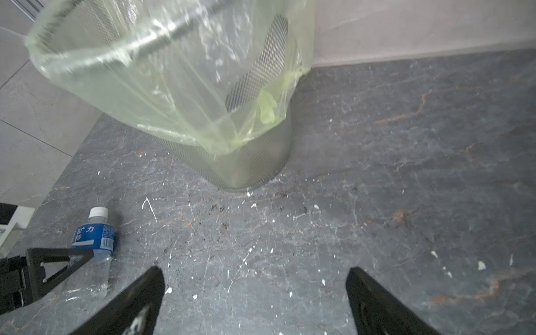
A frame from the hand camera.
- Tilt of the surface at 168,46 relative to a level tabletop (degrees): 77
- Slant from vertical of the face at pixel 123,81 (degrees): 8
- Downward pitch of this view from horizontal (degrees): 60
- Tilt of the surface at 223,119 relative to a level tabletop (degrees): 78
